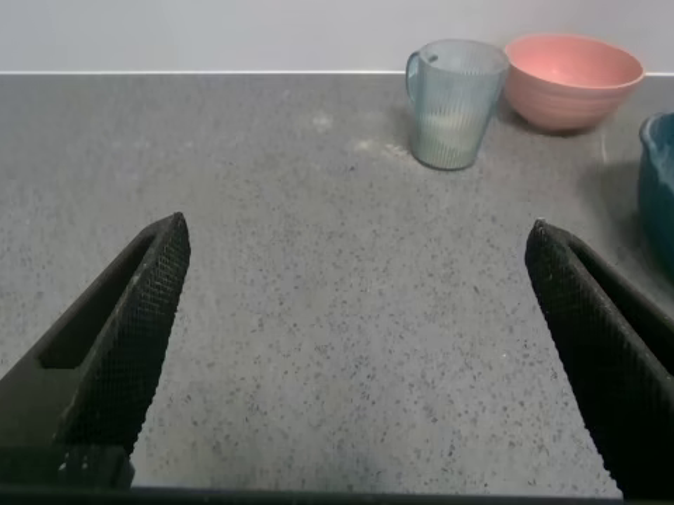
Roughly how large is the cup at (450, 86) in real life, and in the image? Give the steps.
Actual size ≈ 13.3 cm
Edge pixels: (427, 164), (465, 41)
Apparent size = sqrt((465 - 427)^2 + (164 - 41)^2) = 129 px
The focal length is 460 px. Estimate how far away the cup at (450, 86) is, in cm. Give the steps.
Depth = focal length * actual size / apparent size = 460 * 13.3 / 129 = 47.4 cm
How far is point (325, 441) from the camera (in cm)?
27.9
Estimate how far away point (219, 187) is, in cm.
46.3
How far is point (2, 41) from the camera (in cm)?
64.0
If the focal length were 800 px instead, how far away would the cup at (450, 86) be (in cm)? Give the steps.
Depth = focal length * actual size / apparent size = 800 * 13.3 / 129 = 82.5 cm
